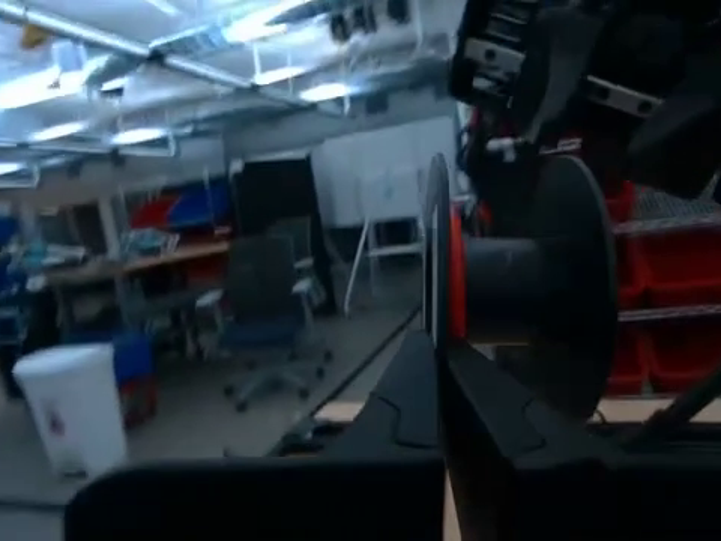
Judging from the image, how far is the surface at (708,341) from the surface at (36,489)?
10.0 feet
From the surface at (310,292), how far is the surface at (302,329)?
Best guess: 0.9 feet.
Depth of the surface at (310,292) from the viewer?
It's 10.9 feet away.
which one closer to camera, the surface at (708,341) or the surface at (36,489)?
The surface at (708,341) sits closer.
